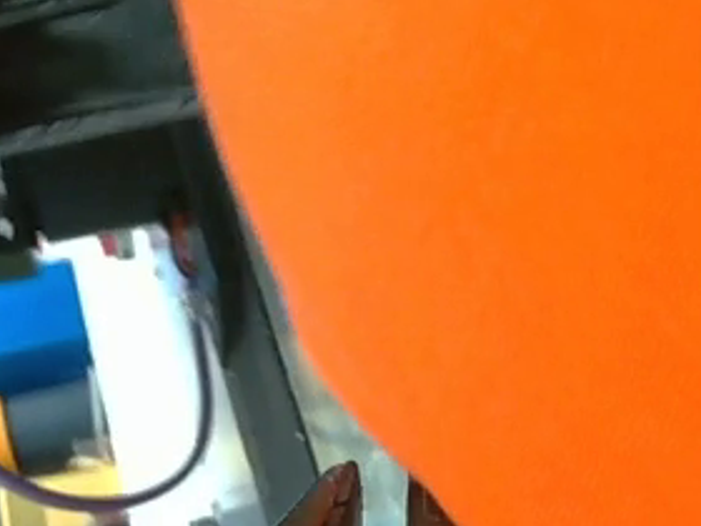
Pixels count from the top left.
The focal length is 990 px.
Pick the farther one: the spot at pixel 128,21 or the spot at pixel 491,472.
=> The spot at pixel 128,21 sits farther back.
Pick the farther one: the spot at pixel 291,442 or the spot at pixel 91,11.
=> The spot at pixel 291,442 sits farther back.
Pick the farther one: the spot at pixel 481,492 or the spot at pixel 3,339.
=> The spot at pixel 3,339 sits farther back.
how about the spot at pixel 211,26, is it farther than 27 centimetres from the camera
=> No.
Tell me how far it is between the spot at pixel 491,472 and the spot at pixel 291,442.
=> roughly 22.5 centimetres
